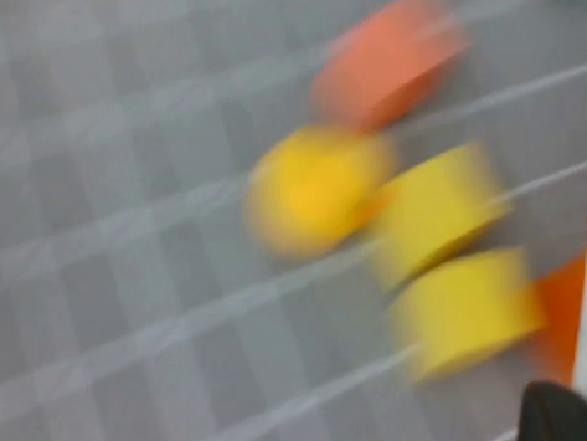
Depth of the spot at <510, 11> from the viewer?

38.1 centimeters.

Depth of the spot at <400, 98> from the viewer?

35.3 centimeters.

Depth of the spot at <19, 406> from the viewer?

27.8 centimeters.

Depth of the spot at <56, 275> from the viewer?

30.1 centimeters.

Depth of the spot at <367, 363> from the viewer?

30.7 centimeters.

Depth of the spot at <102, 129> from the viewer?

32.6 centimeters.

